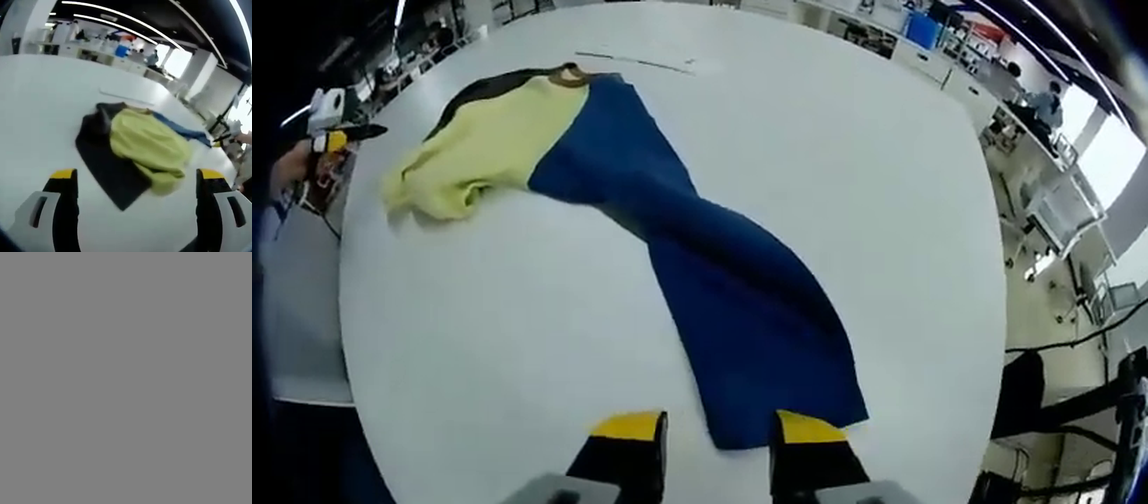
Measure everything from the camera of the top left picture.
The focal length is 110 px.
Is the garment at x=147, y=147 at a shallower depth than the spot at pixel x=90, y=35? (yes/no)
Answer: yes
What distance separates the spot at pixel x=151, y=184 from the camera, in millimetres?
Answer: 206 millimetres
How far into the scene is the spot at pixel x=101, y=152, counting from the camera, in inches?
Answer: 9 inches
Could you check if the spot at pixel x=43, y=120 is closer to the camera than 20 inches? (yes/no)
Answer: yes
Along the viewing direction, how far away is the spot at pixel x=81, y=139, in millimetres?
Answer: 231 millimetres
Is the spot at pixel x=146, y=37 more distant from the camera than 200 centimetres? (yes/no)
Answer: yes
